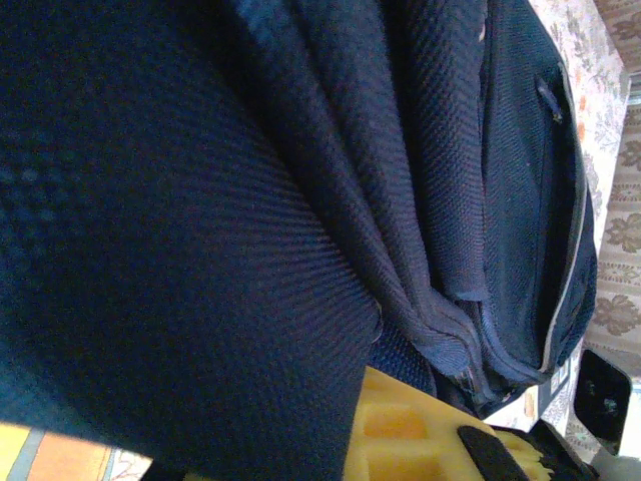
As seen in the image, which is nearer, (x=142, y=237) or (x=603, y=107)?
(x=142, y=237)

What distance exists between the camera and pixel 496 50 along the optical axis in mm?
224

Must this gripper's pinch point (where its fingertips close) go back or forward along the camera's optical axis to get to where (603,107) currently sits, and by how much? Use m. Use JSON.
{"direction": "forward", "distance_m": 0.465}

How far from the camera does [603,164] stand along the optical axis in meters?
0.585

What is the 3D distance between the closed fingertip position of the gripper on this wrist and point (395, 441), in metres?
0.035

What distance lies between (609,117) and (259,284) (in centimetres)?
71.1

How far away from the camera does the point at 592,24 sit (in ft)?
1.644

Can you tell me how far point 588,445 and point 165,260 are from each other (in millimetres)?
817

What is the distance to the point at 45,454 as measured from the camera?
0.154 meters

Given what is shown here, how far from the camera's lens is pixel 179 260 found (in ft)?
0.169

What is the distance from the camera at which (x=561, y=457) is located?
0.207 m

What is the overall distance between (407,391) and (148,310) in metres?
0.051

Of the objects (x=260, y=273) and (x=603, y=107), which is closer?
(x=260, y=273)

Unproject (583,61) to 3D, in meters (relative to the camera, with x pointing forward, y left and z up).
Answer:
(0.494, -0.332, 0.230)

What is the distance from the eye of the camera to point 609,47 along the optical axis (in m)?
0.549

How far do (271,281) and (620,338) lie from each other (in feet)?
2.528

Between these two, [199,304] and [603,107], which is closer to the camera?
[199,304]

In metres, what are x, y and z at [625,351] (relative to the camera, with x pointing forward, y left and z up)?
(0.625, -0.488, -0.178)

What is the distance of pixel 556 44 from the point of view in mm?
438

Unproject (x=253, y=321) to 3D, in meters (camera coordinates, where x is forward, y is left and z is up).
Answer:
(0.059, 0.011, -0.012)

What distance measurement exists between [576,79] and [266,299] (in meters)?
0.575

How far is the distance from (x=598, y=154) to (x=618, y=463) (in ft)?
1.706

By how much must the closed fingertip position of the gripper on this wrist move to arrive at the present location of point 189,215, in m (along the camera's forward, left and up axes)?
(-0.041, 0.020, 0.038)

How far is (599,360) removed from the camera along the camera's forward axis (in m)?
0.199
